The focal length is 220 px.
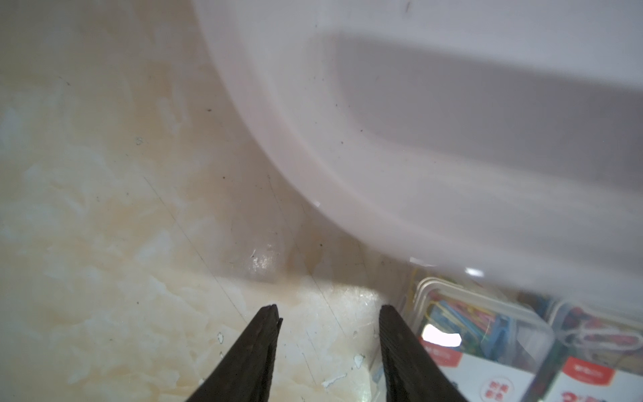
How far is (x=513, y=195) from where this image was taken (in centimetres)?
9.4

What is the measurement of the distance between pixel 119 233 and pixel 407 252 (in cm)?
14.0

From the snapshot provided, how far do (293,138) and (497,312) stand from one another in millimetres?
103

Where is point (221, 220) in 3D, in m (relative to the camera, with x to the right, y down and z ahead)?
(-0.048, 0.012, 0.106)

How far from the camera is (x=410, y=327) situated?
0.092m

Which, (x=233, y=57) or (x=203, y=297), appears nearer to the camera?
(x=233, y=57)

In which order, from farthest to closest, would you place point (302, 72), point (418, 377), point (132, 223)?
point (132, 223)
point (302, 72)
point (418, 377)

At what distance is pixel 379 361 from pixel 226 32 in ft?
0.521

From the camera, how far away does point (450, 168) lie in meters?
0.094

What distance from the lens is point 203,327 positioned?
4.69 inches

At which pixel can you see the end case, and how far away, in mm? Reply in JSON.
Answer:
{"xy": [487, 334], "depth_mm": 86}

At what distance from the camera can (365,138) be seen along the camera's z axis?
0.093 m

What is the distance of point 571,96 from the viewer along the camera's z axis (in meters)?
0.083

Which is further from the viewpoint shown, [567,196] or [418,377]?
[567,196]

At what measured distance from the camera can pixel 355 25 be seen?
82 mm

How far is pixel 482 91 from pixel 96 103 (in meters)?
0.160

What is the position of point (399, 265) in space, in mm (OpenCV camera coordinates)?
(35, 31, 105)

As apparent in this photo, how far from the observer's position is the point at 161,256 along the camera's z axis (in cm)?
11.2
